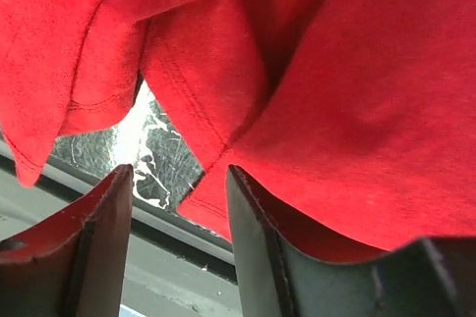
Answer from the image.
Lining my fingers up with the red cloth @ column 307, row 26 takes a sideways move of 0.04 m right.
